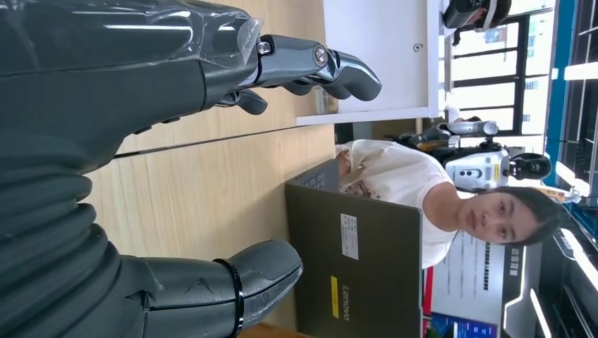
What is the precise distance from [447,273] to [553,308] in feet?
4.67

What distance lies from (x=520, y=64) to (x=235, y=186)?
5714 mm

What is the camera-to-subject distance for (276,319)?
1.746 feet

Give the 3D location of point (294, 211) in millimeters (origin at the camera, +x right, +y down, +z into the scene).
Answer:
(-9, 70, 528)

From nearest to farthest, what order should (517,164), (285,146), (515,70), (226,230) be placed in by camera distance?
(226,230) < (285,146) < (517,164) < (515,70)

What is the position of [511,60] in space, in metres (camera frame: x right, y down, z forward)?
(3.290, -1.720, 4.676)

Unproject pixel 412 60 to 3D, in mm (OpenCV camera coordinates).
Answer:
(227, -223, 611)

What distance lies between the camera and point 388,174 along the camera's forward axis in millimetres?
998

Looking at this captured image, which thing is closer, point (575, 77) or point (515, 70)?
point (575, 77)

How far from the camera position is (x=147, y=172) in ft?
0.98

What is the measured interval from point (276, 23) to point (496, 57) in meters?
5.53

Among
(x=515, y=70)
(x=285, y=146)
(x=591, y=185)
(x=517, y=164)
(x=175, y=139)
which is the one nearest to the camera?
(x=175, y=139)

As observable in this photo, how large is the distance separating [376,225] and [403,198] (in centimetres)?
59.1

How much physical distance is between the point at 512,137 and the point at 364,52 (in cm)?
542.6

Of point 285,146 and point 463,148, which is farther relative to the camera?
point 463,148

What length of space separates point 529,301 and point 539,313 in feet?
0.96

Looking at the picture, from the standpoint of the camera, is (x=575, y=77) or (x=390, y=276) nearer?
(x=390, y=276)

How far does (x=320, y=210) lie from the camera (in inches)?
18.84

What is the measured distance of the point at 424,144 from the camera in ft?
7.43

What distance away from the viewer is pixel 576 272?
391.6cm

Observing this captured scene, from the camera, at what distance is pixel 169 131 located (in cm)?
32.4

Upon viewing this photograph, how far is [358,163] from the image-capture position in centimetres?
108.8

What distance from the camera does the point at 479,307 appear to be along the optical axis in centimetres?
498.8
